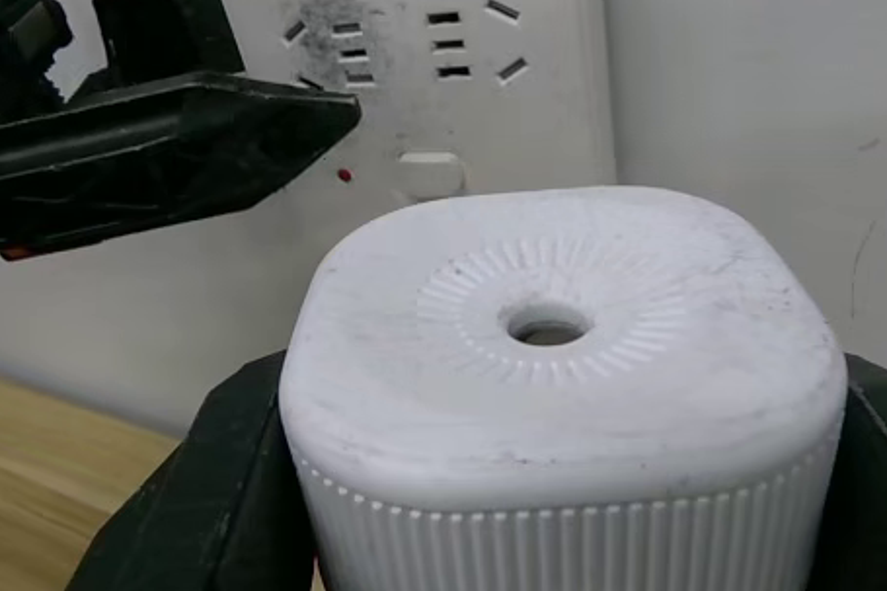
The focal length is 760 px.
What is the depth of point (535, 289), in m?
0.086
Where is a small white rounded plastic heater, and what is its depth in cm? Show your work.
Position in the image: (564, 400)
Edges: (299, 469), (829, 469)
Span in pixels = 829 - 299 = 530 px
True span ≈ 4.8 cm
Depth = focal length · true span / span in pixels = 760 · 4.8 / 530 = 6.9 cm
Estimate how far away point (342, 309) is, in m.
0.082
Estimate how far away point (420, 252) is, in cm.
9.3
